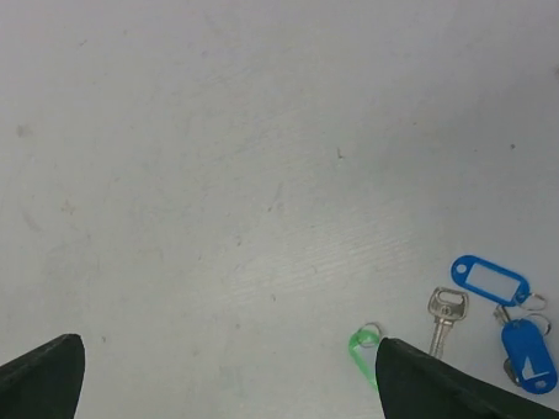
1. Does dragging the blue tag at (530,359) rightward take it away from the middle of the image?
yes
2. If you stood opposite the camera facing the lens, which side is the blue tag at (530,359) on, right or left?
left
